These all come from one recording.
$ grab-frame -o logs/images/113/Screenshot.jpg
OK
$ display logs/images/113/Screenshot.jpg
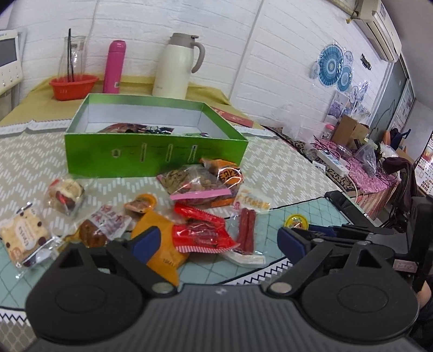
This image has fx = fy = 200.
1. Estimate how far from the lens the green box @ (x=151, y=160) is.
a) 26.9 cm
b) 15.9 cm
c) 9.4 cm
a)
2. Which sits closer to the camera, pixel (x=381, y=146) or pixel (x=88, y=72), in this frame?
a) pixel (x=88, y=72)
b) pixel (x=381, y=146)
a)
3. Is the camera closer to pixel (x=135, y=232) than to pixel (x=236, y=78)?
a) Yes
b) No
a)
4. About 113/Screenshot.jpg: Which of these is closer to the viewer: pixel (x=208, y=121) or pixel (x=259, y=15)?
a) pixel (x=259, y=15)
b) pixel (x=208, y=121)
b)
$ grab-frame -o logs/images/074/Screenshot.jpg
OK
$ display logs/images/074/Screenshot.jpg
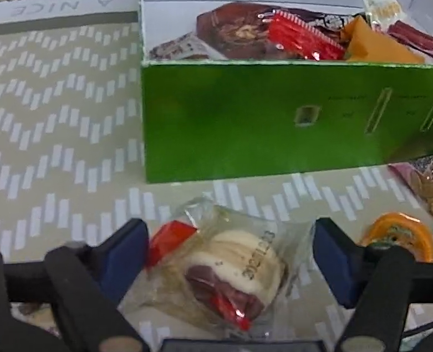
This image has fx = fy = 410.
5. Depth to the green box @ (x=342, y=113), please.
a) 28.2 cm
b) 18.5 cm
b)
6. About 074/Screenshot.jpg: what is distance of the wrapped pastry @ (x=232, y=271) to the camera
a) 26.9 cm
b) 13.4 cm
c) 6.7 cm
b)
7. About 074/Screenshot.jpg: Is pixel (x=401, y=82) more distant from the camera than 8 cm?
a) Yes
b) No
a)
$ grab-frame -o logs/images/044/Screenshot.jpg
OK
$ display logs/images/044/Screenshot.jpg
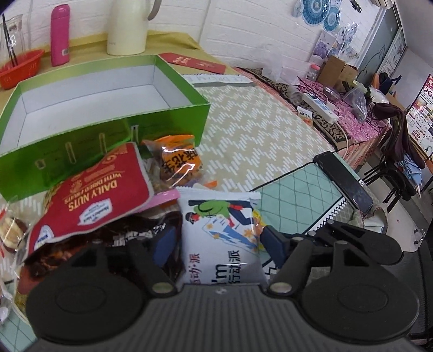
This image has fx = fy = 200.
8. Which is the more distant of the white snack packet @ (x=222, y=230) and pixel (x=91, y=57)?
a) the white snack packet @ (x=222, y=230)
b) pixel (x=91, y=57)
b)
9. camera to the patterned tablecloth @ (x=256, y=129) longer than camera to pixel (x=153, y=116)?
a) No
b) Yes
b)
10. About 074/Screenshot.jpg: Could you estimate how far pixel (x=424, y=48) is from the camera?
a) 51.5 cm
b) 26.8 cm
b)
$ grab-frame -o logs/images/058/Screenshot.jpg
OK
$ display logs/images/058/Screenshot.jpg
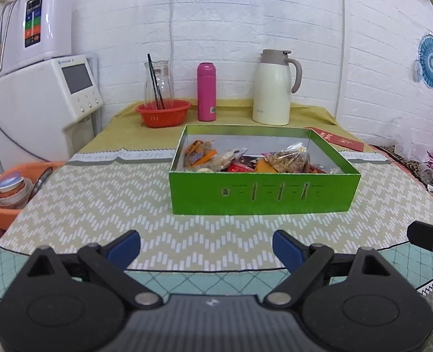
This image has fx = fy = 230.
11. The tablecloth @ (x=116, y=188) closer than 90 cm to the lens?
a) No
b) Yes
b)
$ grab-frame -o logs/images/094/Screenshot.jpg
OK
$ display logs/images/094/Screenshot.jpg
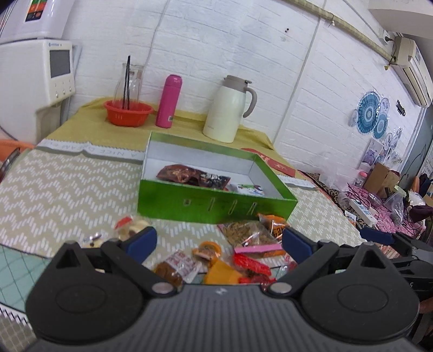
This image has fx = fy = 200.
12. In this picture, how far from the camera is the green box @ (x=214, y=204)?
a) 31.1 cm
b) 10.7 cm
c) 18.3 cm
a)
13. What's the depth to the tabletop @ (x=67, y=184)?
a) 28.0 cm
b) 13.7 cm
a)
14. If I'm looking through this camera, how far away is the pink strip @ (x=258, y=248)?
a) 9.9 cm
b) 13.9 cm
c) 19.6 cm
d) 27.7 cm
d)
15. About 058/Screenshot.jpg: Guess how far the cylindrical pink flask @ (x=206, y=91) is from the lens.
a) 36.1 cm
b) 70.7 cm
b)
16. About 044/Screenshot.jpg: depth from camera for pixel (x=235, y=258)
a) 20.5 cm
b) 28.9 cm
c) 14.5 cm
c)
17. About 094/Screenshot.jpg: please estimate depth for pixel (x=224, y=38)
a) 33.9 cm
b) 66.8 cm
b)
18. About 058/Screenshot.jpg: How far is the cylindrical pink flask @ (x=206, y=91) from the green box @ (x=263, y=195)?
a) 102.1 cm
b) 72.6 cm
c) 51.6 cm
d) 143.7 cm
c)
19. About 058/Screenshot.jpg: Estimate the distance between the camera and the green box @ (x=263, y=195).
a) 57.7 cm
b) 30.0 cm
b)
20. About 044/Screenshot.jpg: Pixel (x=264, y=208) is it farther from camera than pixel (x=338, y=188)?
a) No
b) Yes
a)
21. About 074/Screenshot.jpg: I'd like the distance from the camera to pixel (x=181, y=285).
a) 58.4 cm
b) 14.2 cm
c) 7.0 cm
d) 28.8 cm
b)
